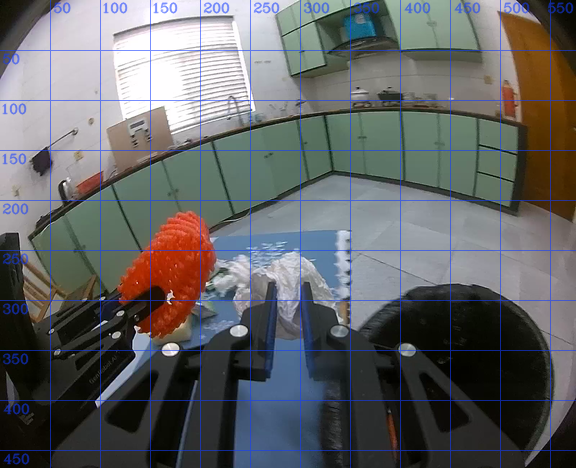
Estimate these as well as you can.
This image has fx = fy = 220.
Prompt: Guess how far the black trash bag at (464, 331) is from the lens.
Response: From the viewpoint of this photo, the black trash bag at (464, 331) is 0.25m away.

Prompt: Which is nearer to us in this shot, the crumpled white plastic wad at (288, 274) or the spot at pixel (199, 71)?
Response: Of the crumpled white plastic wad at (288, 274) and the spot at pixel (199, 71), the one in front from the camera's view is the crumpled white plastic wad at (288, 274).

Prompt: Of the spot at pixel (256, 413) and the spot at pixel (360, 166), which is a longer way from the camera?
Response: Comparing the spot at pixel (256, 413) with the spot at pixel (360, 166), the object at greater depth is the spot at pixel (360, 166).

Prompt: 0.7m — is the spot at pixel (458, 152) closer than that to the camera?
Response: no

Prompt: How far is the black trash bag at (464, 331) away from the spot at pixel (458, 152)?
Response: A straight line from the black trash bag at (464, 331) to the spot at pixel (458, 152) would be 1.75m long.

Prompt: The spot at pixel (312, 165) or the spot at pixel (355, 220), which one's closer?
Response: Looking at the spot at pixel (355, 220) and the spot at pixel (312, 165), the camera sits closer to the spot at pixel (355, 220).

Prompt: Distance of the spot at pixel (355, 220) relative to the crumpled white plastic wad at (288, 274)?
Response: The straight-line distance between the crumpled white plastic wad at (288, 274) and the spot at pixel (355, 220) is 1.51m.

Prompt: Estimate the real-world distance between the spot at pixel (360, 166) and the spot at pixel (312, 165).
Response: Between the spot at pixel (360, 166) and the spot at pixel (312, 165), the distance is 0.53m.

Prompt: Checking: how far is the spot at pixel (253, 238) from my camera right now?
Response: The camera sees the spot at pixel (253, 238) at a depth of 0.56m.

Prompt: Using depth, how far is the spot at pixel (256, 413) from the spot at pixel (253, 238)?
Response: The segment joining the spot at pixel (256, 413) and the spot at pixel (253, 238) has a length of 0.42m.

